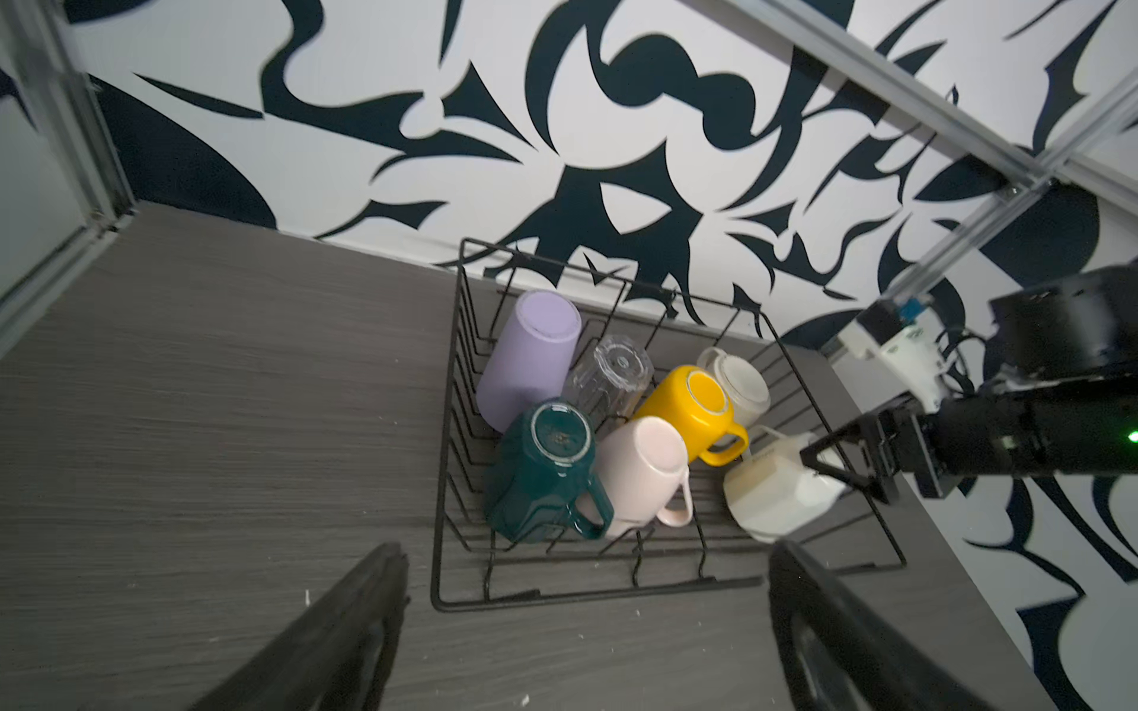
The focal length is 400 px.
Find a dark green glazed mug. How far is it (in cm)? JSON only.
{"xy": [539, 475], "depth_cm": 28.4}
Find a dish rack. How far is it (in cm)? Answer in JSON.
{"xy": [488, 573], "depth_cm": 34.1}
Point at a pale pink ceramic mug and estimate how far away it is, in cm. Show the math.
Position in the image: (642, 455)
Edge pixels: (632, 420), (650, 520)
Size in pixels = √((650 - 632)² + (520 - 420)²) = 102 px
Actual size ≈ 8.4 cm
Distance = focal length × actual size / size in pixels = 400 × 8.4 / 102 = 32.9 cm
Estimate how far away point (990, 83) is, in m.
0.534
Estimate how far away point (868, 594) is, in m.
0.495
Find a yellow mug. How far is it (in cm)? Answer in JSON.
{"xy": [689, 398], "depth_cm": 40.0}
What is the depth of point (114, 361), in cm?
33.3
